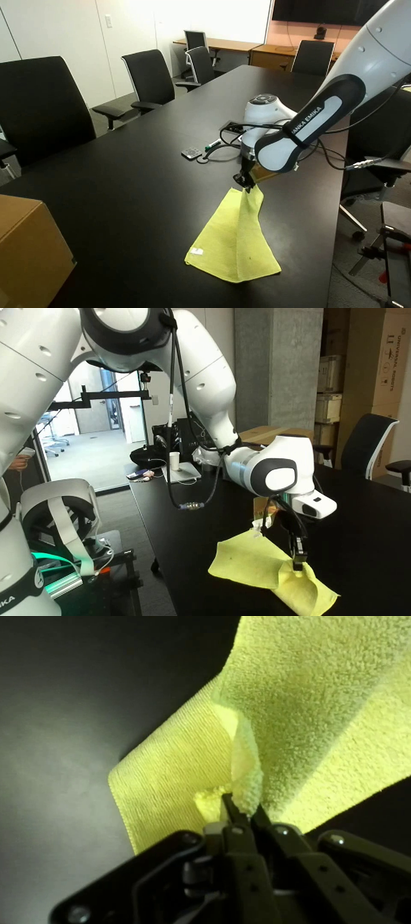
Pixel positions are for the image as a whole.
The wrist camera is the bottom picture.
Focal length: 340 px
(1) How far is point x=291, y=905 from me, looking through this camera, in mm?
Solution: Approx. 93 millimeters.
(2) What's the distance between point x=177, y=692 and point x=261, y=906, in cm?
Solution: Approx. 18.6 centimeters.
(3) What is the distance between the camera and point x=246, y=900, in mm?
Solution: Approx. 84 millimeters.
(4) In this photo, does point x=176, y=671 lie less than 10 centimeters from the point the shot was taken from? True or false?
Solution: False.
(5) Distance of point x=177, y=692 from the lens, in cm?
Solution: Approx. 24.2 centimeters.
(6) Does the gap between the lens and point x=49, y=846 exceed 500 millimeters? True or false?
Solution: False.
